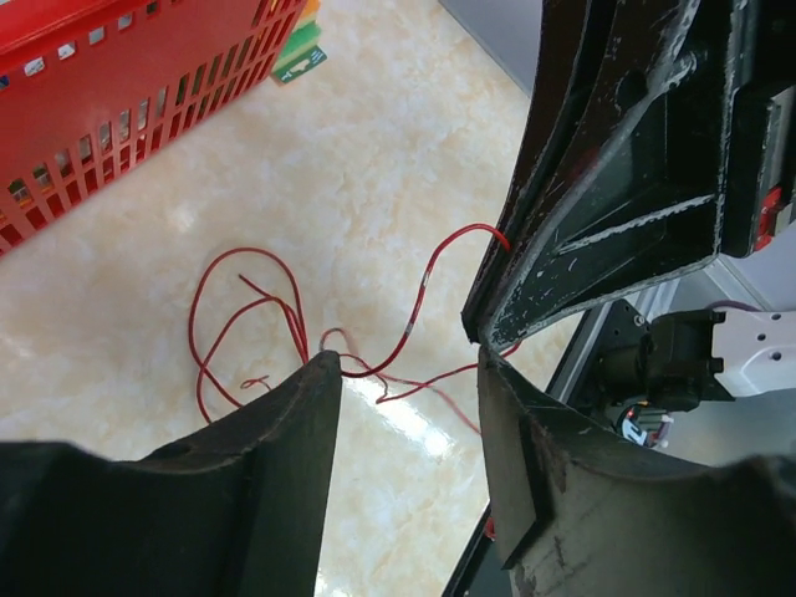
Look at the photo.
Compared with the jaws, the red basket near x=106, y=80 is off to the left.
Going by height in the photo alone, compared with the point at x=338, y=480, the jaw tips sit higher.
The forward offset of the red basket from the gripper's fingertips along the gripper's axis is 6.6 inches.
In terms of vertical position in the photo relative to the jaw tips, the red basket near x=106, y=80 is further up.
